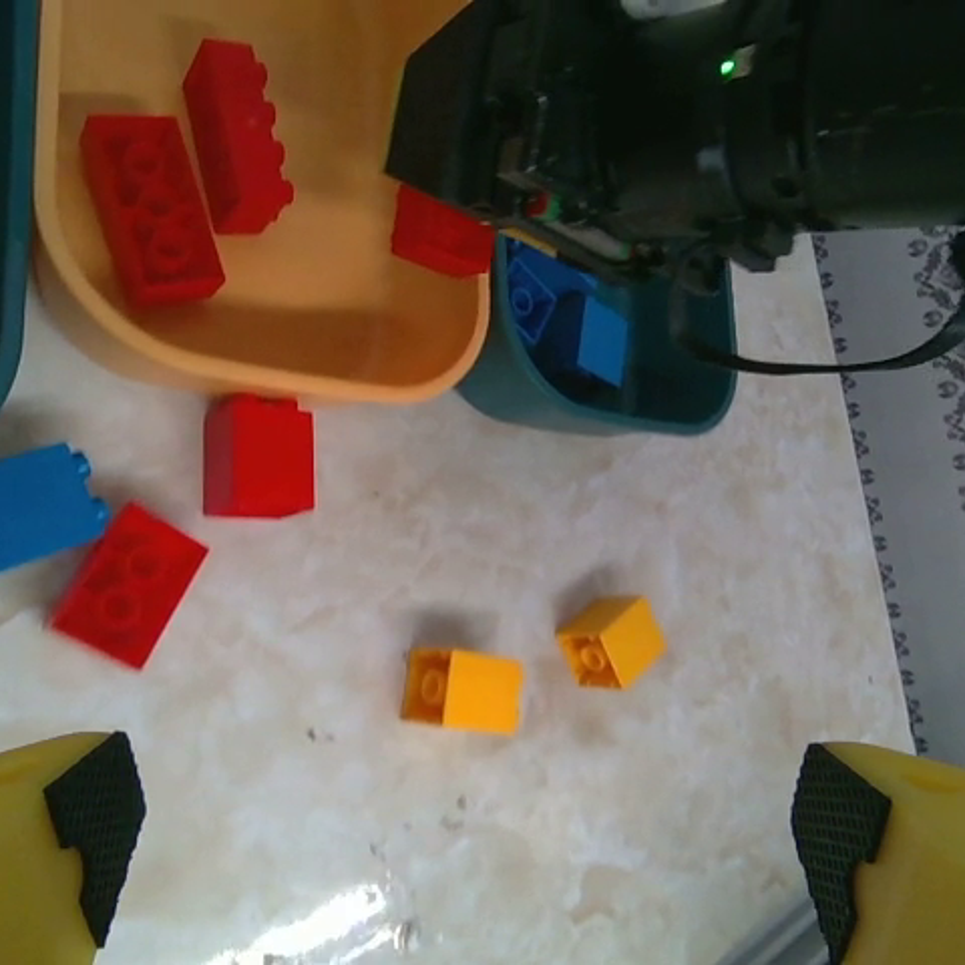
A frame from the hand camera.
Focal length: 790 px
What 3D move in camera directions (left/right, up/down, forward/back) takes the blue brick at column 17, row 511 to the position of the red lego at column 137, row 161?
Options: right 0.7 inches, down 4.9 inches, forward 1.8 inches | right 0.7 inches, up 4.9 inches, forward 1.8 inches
right 0.7 inches, up 4.9 inches, forward 1.8 inches
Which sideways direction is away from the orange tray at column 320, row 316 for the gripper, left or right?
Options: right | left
right
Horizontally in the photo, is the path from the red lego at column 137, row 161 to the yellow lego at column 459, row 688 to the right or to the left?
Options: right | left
right
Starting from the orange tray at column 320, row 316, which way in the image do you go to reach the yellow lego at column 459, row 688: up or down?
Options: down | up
down
